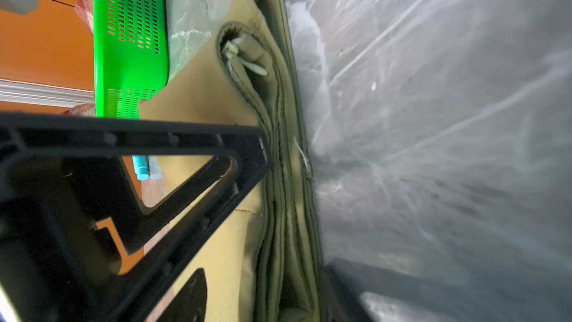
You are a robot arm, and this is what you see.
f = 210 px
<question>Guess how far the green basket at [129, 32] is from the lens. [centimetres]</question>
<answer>32 cm</answer>
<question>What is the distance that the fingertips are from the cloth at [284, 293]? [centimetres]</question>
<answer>2 cm</answer>
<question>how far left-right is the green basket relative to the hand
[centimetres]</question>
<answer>left by 19 cm</answer>
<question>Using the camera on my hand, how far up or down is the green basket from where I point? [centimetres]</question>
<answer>up by 10 cm</answer>
